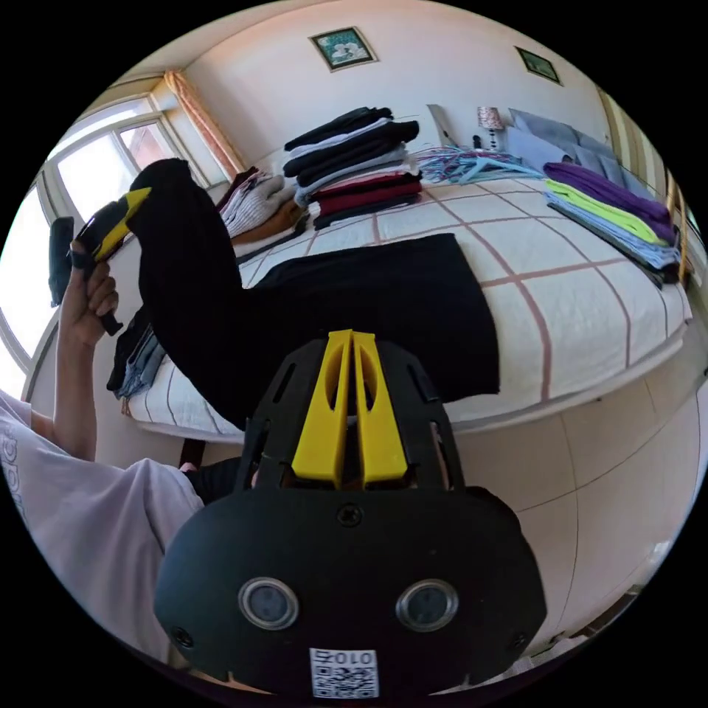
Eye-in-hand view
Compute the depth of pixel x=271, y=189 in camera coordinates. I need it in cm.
Roughly 52.1 centimeters.

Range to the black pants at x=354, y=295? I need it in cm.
It's 28.8 centimeters away.

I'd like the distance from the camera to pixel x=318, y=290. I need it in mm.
Maybe 314 millimeters.

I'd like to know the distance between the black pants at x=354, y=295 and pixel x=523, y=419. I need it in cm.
approx 30.3 centimeters

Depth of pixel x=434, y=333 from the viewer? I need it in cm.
About 22.2 centimeters.

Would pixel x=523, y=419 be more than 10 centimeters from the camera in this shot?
Yes.

